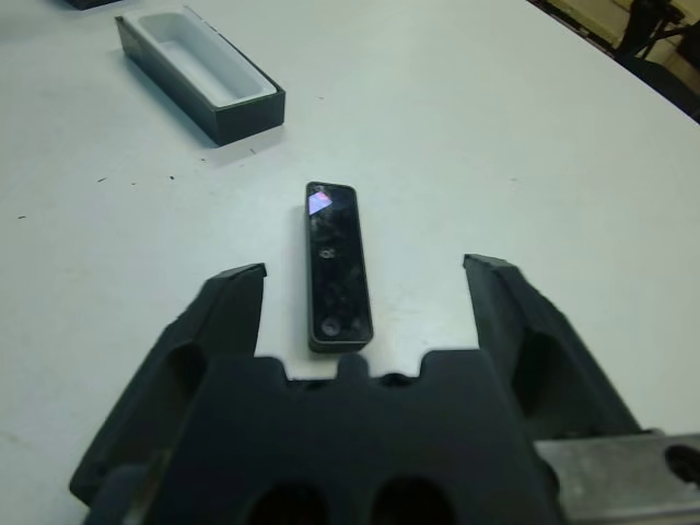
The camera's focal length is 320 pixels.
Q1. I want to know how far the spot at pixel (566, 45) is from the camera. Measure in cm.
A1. 39.7 cm.

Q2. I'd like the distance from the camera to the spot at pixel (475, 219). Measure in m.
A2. 0.203 m.

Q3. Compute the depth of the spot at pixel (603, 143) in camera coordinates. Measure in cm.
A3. 29.5 cm.

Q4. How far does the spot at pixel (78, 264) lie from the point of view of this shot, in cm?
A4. 13.2 cm.

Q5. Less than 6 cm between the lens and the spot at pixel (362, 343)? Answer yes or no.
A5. No.

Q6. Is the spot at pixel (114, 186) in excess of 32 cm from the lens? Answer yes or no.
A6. No.

